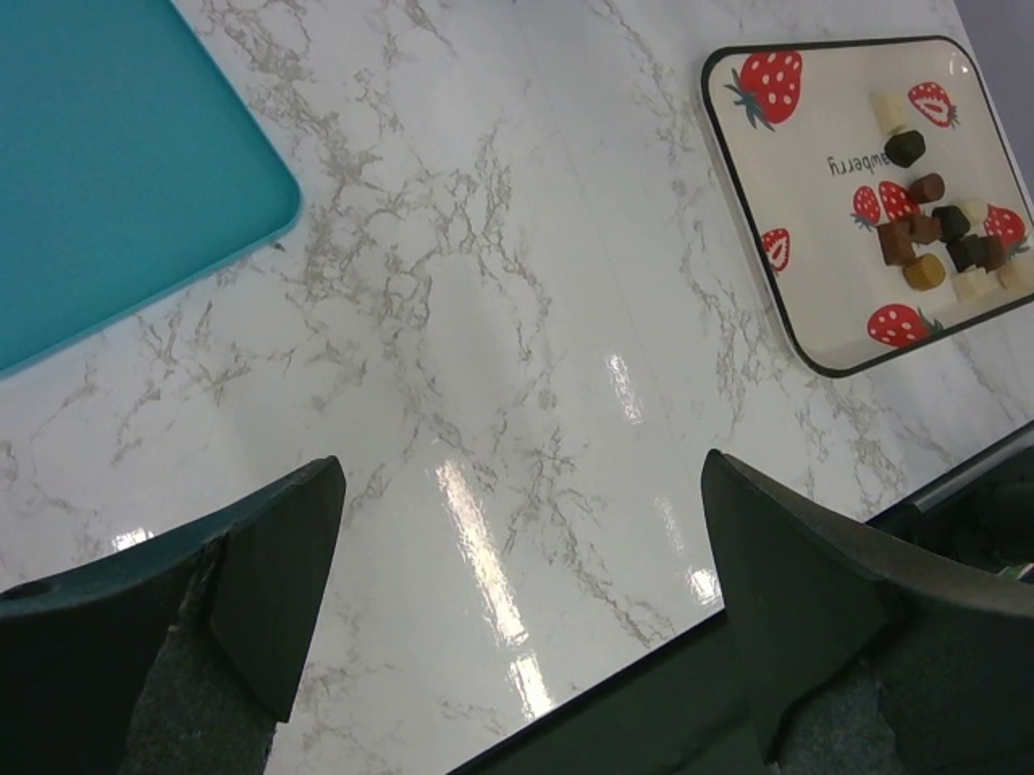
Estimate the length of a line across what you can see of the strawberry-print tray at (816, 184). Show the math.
Actual span ~ 26.8 cm
Edges: (823, 44), (933, 339)
Span in the image = sqrt((933 - 823)**2 + (339 - 44)**2) = 315 px
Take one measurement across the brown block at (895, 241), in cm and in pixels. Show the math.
Actual span ~ 3.5 cm
Edges: (892, 223), (900, 264)
Span in the image = sqrt((900 - 892)**2 + (264 - 223)**2) = 42 px
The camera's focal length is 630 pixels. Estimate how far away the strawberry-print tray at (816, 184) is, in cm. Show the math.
Distance from the camera = focal length * actual span / span in the image = 630 * 26.8 / 315 = 53.6 cm
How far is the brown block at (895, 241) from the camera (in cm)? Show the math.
Distance from the camera = focal length * actual span / span in the image = 630 * 3.5 / 42 = 52.5 cm
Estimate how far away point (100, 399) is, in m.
0.30
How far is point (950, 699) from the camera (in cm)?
6.2
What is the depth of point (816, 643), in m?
0.09
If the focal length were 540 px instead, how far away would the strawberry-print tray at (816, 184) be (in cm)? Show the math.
Distance from the camera = focal length * actual span / span in the image = 540 * 26.8 / 315 = 45.9 cm
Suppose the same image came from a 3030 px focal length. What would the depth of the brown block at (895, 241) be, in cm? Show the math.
Distance from the camera = focal length * actual span / span in the image = 3030 * 3.5 / 42 = 252.5 cm
